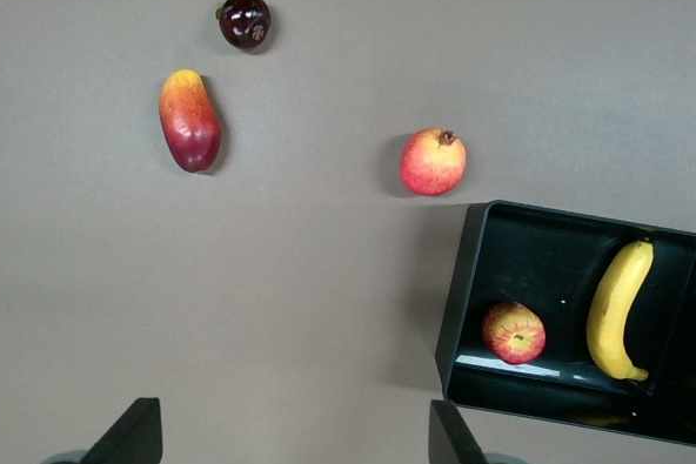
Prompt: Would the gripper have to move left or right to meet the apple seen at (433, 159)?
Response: Hmm, right.

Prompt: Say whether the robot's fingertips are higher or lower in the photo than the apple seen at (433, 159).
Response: In the photo, the robot's fingertips appear lower than the apple seen at (433, 159).

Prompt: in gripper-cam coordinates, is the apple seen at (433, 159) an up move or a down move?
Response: Go up.

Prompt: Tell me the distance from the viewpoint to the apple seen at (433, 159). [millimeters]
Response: 508 mm or so.

